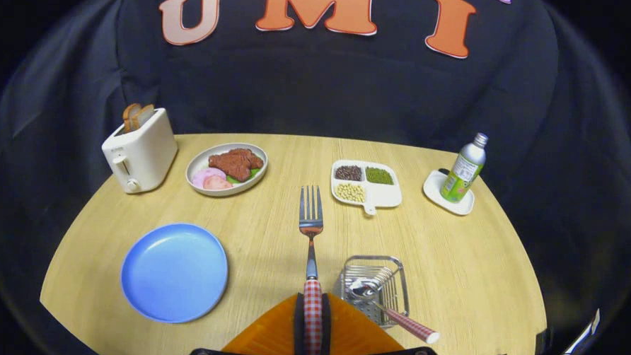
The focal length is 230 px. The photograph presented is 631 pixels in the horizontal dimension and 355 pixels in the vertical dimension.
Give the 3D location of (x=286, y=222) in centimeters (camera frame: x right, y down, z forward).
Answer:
(-5.5, 9.6, 42.3)

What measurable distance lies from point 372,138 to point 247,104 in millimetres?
450

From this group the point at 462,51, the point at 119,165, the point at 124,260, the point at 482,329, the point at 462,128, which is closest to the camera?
the point at 482,329

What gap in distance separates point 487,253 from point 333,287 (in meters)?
0.321

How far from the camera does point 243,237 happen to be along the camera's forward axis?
387mm

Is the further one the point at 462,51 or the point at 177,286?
the point at 462,51

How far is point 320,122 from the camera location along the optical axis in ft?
2.511

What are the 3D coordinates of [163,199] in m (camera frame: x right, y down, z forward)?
(-0.351, 0.049, 0.450)

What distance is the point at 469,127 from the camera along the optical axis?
67.5 cm

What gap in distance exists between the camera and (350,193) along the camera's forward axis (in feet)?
1.560

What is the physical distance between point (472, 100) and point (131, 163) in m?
0.986

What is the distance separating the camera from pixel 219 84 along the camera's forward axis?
700 millimetres

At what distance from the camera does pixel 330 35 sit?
0.554 m

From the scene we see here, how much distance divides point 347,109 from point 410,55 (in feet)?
0.962

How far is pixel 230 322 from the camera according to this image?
0.821ft

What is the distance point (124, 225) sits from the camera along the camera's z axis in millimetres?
371

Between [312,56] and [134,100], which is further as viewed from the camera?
[134,100]

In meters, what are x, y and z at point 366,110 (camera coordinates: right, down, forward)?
(0.164, -0.251, 0.712)

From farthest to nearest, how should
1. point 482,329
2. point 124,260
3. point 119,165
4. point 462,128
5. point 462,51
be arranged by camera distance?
point 462,128
point 462,51
point 119,165
point 124,260
point 482,329

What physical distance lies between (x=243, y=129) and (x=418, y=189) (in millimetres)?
642

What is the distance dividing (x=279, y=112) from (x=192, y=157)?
1.096 feet

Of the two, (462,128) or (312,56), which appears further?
(462,128)

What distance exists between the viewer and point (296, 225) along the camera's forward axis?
1.361ft
